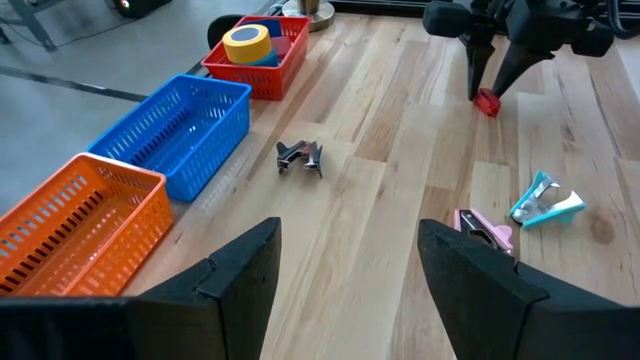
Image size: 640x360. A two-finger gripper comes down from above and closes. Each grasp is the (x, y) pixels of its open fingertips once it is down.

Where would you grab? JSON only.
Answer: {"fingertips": [[270, 163], [331, 152]]}

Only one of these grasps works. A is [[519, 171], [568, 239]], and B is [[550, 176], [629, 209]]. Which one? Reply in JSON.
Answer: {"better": "A", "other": "misses"}

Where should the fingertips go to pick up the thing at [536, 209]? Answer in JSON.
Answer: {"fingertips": [[511, 191], [586, 229]]}

